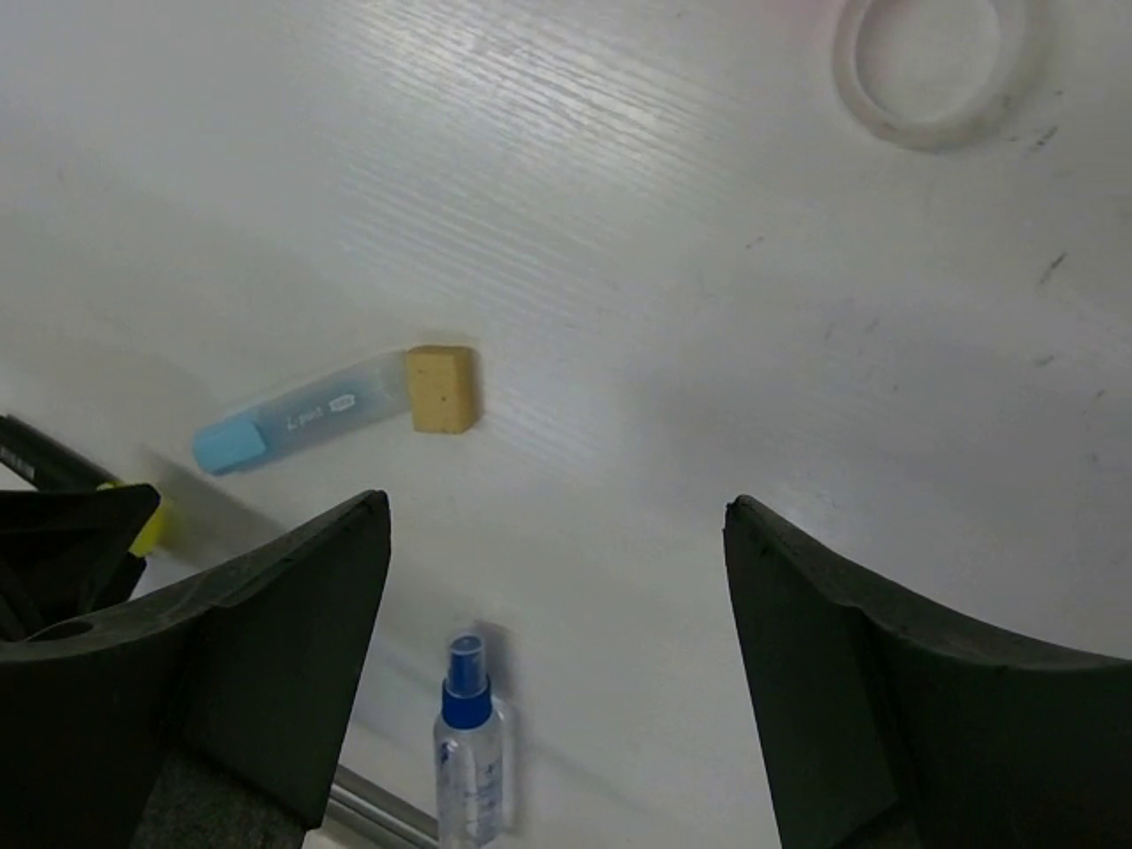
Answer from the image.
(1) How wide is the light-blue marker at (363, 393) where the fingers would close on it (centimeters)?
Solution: 2.4
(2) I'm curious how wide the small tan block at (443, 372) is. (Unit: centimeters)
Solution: 2.6
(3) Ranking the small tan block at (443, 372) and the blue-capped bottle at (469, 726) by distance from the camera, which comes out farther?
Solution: blue-capped bottle
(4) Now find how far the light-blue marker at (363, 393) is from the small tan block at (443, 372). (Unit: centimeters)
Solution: 3.9
